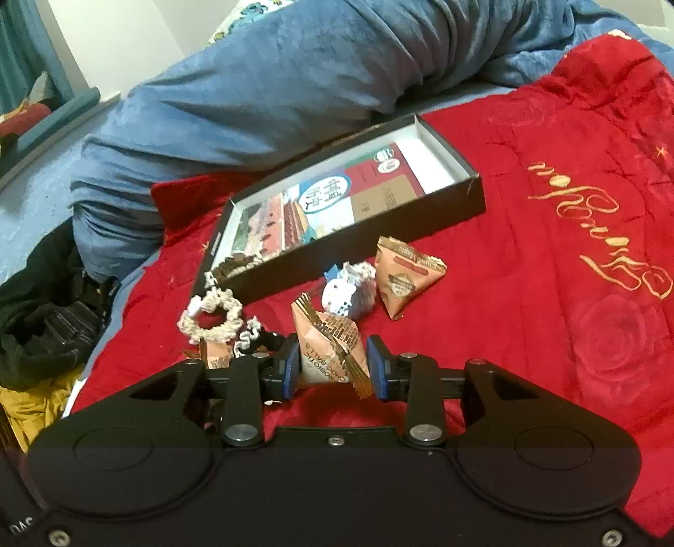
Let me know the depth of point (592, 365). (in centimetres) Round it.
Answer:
13
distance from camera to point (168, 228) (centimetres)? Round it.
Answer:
56
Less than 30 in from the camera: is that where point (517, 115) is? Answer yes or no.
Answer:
Yes.
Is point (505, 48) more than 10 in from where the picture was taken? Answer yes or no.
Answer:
Yes.
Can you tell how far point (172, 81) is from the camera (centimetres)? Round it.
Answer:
45
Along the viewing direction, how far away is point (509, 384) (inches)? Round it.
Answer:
3
